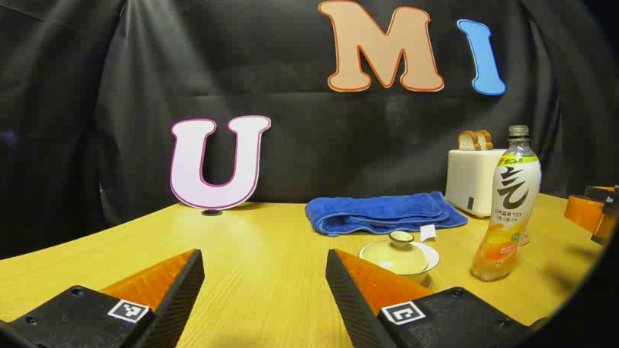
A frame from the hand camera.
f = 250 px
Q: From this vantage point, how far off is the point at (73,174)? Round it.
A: 0.47 meters or so.
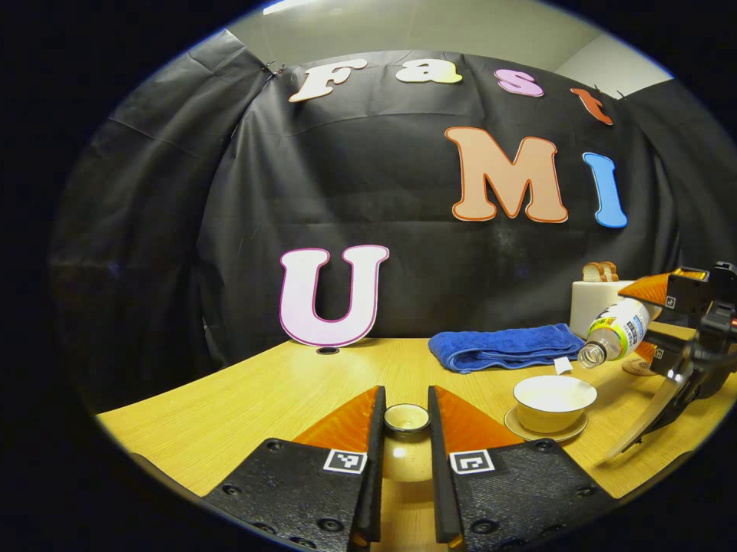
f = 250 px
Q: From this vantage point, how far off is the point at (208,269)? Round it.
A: 0.64 meters or so.
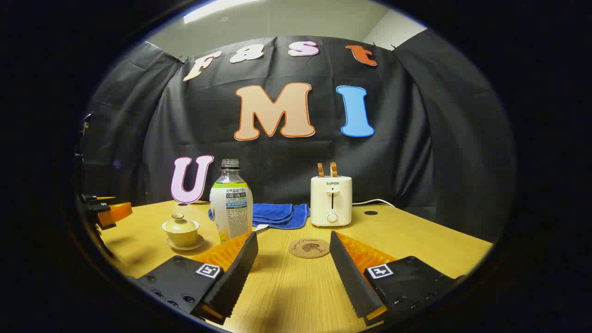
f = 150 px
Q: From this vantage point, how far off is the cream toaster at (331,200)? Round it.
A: 0.43 meters or so.
